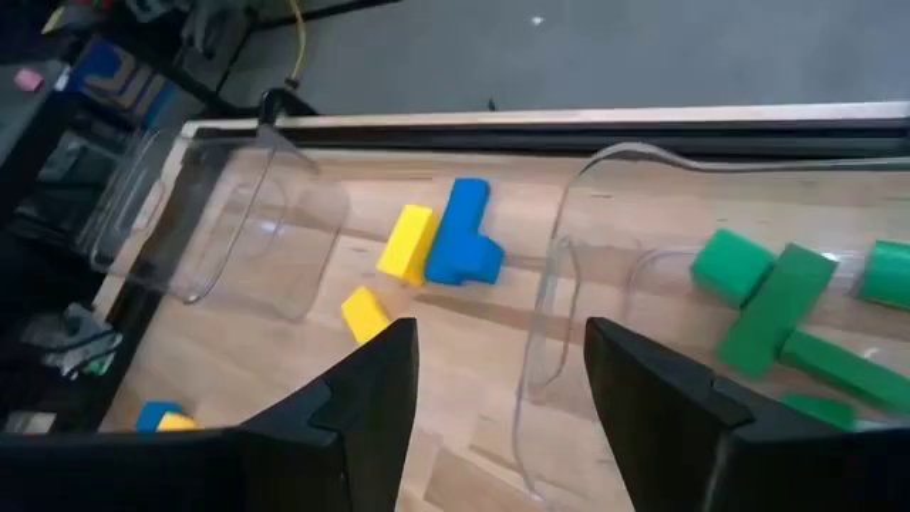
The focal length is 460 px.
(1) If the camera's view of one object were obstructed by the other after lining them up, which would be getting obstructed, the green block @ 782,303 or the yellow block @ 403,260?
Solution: the yellow block
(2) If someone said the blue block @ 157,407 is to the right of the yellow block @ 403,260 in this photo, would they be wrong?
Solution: yes
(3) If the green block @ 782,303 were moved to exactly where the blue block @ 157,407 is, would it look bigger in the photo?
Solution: no
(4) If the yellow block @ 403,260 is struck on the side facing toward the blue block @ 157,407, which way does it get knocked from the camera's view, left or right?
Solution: right
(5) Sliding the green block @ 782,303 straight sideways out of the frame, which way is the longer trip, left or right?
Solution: left
